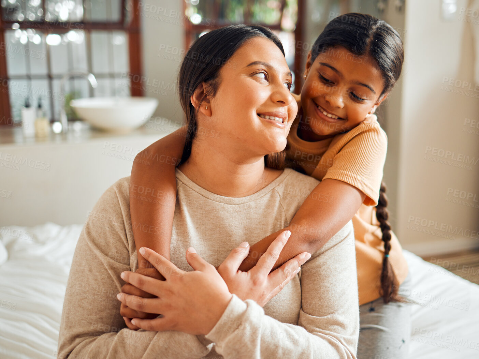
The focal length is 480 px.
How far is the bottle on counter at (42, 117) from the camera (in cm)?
298.4
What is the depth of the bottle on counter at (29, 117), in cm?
298.2
